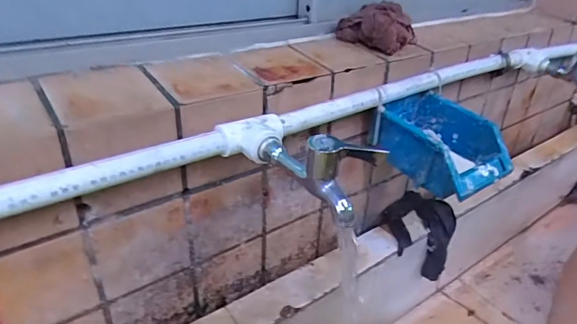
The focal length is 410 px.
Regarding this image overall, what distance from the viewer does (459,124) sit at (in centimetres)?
60.6

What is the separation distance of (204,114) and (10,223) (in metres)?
0.198

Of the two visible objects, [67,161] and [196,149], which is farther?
[196,149]

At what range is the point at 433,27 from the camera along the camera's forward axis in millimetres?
765

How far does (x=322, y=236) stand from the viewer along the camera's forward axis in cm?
65.5

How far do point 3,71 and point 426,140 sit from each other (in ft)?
1.525

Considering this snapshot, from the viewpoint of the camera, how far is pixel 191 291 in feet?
1.709

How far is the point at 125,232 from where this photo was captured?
42.7 cm

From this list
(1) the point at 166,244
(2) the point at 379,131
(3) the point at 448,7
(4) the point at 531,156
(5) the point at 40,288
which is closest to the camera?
(5) the point at 40,288

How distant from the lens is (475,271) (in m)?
0.881

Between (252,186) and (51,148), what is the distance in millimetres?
231

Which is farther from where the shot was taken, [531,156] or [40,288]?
[531,156]

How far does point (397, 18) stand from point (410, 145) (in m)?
0.204

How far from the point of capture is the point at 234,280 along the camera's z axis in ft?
1.853

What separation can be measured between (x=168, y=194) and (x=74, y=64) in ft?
0.549

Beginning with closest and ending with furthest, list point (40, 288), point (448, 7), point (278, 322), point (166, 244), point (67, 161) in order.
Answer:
point (67, 161) → point (40, 288) → point (166, 244) → point (278, 322) → point (448, 7)

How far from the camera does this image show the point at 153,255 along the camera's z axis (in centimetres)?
45.9

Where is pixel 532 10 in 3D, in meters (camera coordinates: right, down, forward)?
(0.556, -0.345, 0.932)

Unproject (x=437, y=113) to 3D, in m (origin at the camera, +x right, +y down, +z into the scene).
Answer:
(0.227, -0.073, 0.624)

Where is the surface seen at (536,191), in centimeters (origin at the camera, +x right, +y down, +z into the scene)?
(62.7, 7.4, 103.3)

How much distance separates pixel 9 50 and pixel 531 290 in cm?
96.2

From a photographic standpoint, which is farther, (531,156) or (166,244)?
(531,156)

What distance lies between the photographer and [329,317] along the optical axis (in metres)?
0.599
